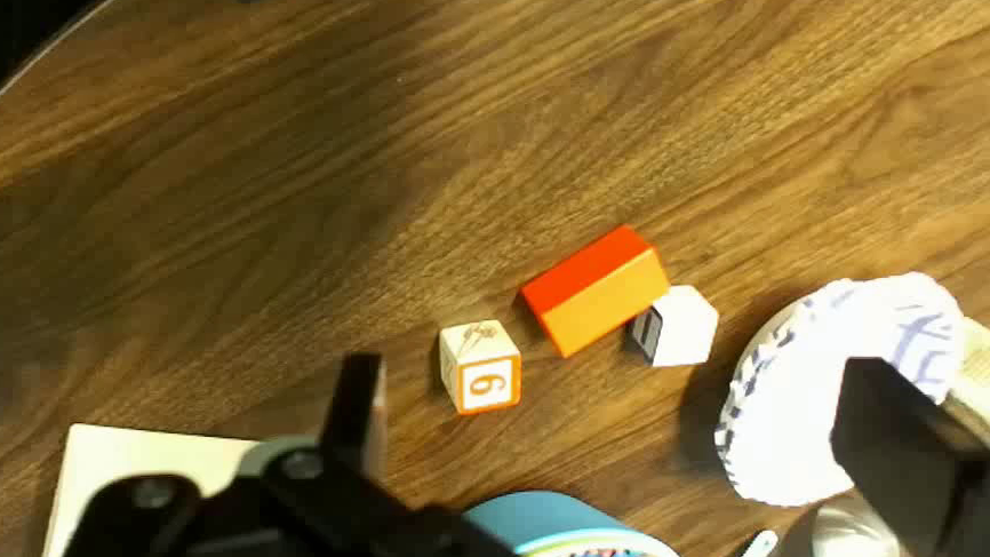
Prompt: Cutting a strip off one side of this photo to lose the small square block at pixel (673, 331) but keep the numbered block at pixel (480, 359), which side should I cut, right or left?
Response: Right.

Prompt: To touch the numbered block at pixel (480, 359) and then the small square block at pixel (673, 331), should the gripper travel to the right or left?
Response: Right.

